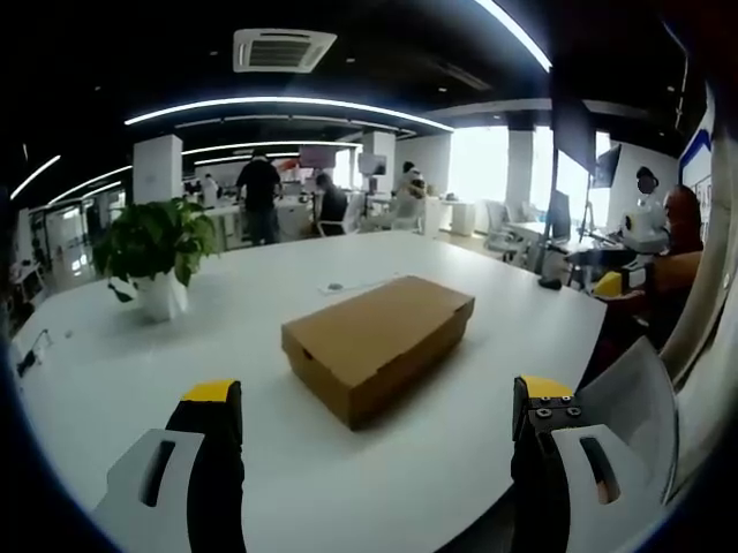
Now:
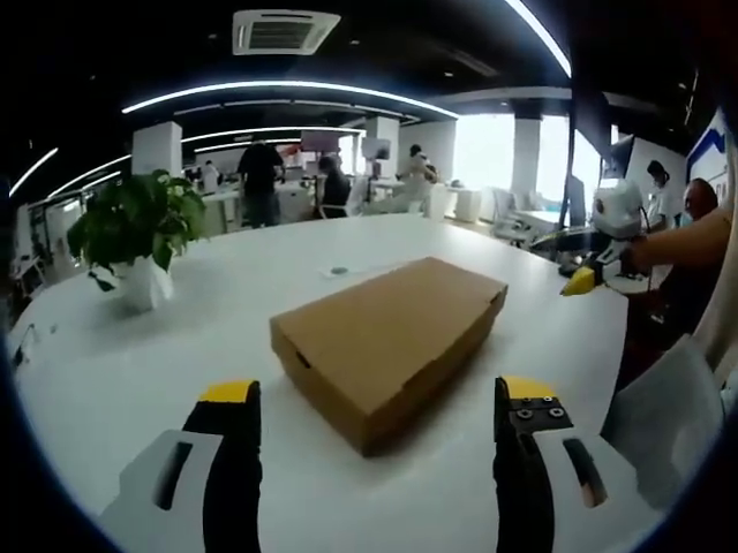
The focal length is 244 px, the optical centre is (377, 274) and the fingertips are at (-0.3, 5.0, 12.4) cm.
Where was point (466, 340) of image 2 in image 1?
[432, 341]
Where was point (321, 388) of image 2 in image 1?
[318, 377]
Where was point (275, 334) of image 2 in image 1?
[285, 337]
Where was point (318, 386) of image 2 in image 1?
[317, 375]
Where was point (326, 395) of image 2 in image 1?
[323, 382]
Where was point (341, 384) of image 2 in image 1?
[334, 369]
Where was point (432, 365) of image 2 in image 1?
[401, 358]
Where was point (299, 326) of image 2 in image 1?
[304, 330]
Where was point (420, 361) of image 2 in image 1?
[392, 354]
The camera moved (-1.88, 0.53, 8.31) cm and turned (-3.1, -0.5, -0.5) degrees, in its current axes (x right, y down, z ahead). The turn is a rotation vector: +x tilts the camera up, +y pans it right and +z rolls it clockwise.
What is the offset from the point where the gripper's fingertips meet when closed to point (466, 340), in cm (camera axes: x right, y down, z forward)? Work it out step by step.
In image 1: (432, 341)
Lens distortion: too large to triangulate
Estimated depth ~ 25.8 cm
Right of the camera ~ 10.1 cm
Down from the camera ~ 7.5 cm
From the fingertips = (right, down, depth) - fingertips = (10.1, 7.5, 25.8) - (-0.3, 5.0, 12.4) = (10.4, 2.5, 13.4) cm
Would the fingertips close on that exact spot? no
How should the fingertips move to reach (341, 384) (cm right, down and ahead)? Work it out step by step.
In image 1: (334, 369)
Lens distortion: small
Corrected for the turn = (334, 369) rotated by (3.1, 0.5, 0.5) degrees = (336, 354)
Disparity in y = 354 - 384 = -30 px
Pixels from centre = 354 - 274 = 80 px
Depth = (focal length * move down - pixels from centre * move ahead) / disparity = (244 * 0.53 - 80 * 8.31) / (-30) = (129.32 - 664.8) / (-30) = -535.48 / (-30) = 17.8 cm
Right of the camera ~ -2.9 cm
Down from the camera ~ 8.7 cm
From the fingertips = (right, down, depth) - fingertips = (-2.9, 8.7, 17.8) - (-0.3, 5.0, 12.4) = (-2.6, 3.7, 5.4) cm
Would the fingertips close on that exact spot? no
